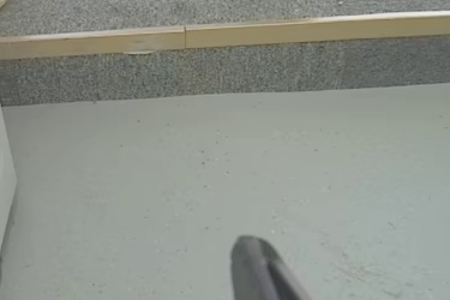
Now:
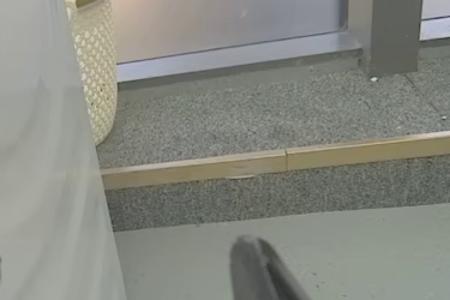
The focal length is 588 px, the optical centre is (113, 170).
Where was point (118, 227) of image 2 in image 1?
[10, 101]
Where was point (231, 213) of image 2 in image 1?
[128, 90]
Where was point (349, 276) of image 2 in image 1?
[235, 153]
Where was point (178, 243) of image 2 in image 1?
[74, 118]
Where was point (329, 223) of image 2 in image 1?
[223, 104]
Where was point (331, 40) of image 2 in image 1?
out of view
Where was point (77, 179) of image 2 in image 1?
out of view
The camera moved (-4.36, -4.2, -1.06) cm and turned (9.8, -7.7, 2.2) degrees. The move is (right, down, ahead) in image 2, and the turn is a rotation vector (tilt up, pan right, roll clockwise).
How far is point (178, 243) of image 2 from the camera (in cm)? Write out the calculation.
Same point in image 1: (74, 118)
Lens distortion: small
Corrected for the turn = (74, 118) rotated by (-9.8, 7.7, -2.2) degrees = (153, 219)
Parallax in x = 153 - 178 = -25 px
Pixels from centre = 153 - 113 = 40 px
Depth = (focal length * move right - pixels from centre * move ahead) / parallax = (588 * (-4.36) - 40 * (-1.06)) / (-25) = (-2563.68 - (-42.4)) / (-25) = -2521.28 / (-25) = 100.9 cm
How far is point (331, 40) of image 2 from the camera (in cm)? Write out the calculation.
Same point in image 1: out of view, so can't triangulate
Depth ~ 112.0 cm
